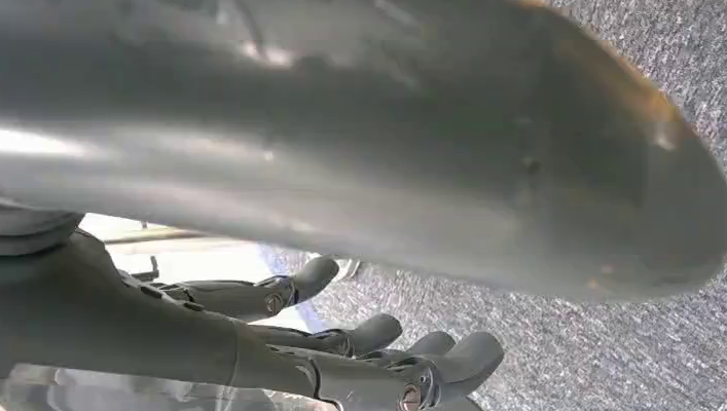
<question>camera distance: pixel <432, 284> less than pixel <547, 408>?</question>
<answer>No</answer>
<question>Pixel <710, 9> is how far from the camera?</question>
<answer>Roughly 49.3 cm.</answer>
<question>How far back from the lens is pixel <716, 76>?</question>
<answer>49.1 cm from the camera.</answer>
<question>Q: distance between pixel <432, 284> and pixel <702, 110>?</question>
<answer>57.2 cm or so.</answer>
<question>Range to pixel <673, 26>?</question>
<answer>Close to 52.5 cm.</answer>
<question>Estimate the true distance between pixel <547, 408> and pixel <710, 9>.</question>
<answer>60.9 cm</answer>
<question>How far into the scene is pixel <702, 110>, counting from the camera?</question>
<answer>Its depth is about 50.4 cm.</answer>
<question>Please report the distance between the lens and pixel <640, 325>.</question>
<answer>I'd say 57.9 cm.</answer>
